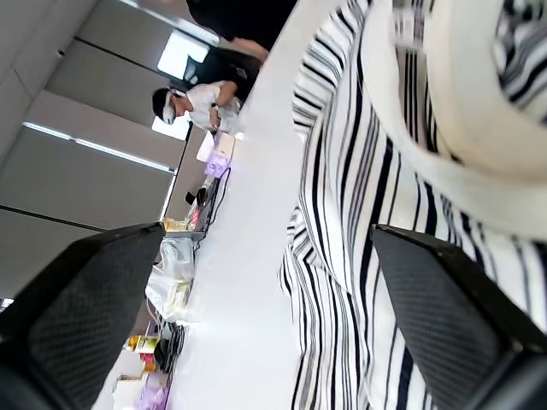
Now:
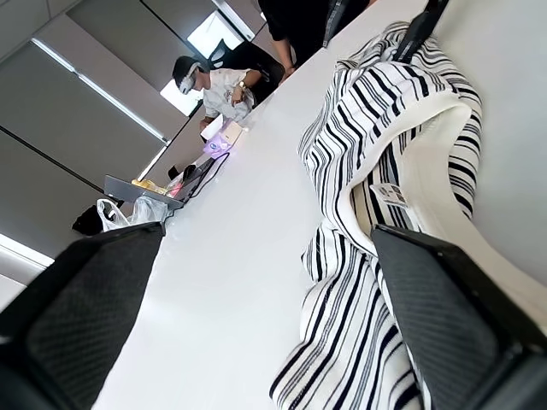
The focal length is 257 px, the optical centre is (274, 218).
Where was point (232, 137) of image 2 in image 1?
[228, 150]
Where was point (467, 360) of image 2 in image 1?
on the gripper
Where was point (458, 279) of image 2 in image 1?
on the gripper
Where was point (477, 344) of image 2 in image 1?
on the gripper
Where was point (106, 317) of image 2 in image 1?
on the gripper
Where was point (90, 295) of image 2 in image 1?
on the gripper
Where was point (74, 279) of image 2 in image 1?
on the gripper
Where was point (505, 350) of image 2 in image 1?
on the gripper
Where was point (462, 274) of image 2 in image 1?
on the gripper
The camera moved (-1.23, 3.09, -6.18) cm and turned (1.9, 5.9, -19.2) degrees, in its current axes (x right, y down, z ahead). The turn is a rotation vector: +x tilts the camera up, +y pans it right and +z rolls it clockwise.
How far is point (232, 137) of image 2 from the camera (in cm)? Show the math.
Same point in image 1: (228, 150)
Lens distortion: small
Corrected for the turn = (228, 150) rotated by (-1.9, -5.9, 19.2) degrees = (225, 142)
Disparity in x = 225 - 232 = -7 px, too small to triangulate
Estimated depth ~ 85.8 cm
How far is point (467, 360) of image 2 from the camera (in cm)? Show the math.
Same point in image 1: it moves with the camera, so can't triangulate
Estimated depth ~ 5.2 cm
